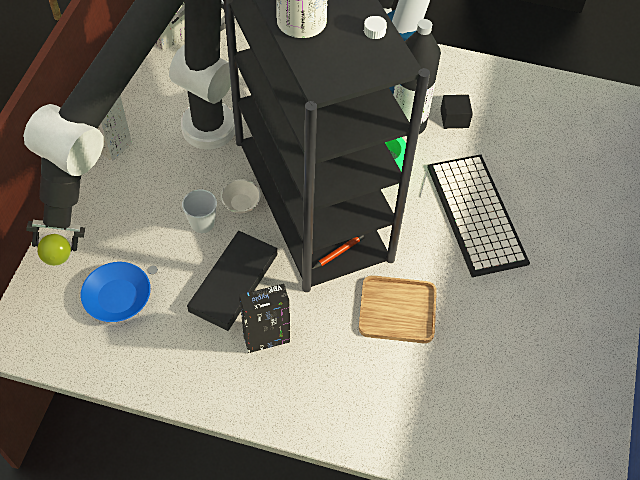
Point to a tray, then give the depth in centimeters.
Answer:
(398, 309), 178.4 centimeters

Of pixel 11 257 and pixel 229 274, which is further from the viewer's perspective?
pixel 11 257

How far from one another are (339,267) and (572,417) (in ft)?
1.807

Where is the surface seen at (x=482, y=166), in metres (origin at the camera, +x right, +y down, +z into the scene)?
(0.370, -0.167, 1.972)

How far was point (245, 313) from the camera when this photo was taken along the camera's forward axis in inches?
62.32

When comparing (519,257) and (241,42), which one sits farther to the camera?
(241,42)

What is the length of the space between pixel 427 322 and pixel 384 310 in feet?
0.298

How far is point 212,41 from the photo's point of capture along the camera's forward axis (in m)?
1.775

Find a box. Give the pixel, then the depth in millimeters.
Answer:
(232, 280), 1780 millimeters

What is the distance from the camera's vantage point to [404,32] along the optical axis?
194.2 cm

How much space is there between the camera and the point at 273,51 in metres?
1.581

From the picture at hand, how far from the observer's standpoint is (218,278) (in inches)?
70.16

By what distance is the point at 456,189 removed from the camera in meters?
1.939

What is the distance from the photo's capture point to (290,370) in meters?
1.708

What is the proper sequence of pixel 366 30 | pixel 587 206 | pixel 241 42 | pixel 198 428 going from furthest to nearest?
pixel 241 42 → pixel 587 206 → pixel 198 428 → pixel 366 30

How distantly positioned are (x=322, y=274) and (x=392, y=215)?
0.203m

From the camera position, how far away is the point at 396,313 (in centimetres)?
177.9

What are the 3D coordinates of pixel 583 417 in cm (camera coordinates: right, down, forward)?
(50.8, 34.2, 167.0)

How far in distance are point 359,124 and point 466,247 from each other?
0.487m
